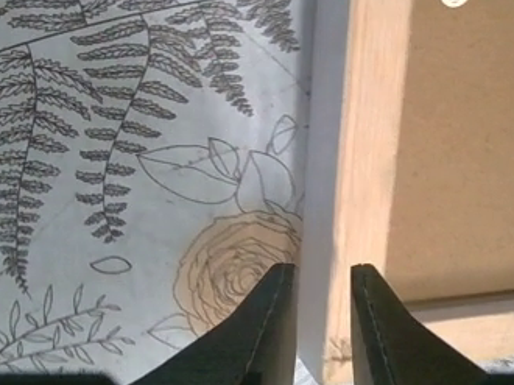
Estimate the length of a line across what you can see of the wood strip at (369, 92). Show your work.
Physical span ~ 2.1 cm
Edge pixels: (313, 88), (400, 95)
Span in pixels = sqrt((400 - 313)**2 + (95 - 88)**2) = 87 px
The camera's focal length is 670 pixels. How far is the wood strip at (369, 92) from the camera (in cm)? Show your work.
Depth = focal length * physical span / span in pixels = 670 * 2.1 / 87 = 16.2 cm
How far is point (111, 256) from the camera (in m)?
0.162
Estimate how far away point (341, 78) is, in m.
0.153
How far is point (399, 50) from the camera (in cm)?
15.4
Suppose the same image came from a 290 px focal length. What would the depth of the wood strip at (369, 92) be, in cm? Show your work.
Depth = focal length * physical span / span in pixels = 290 * 2.1 / 87 = 7.0 cm
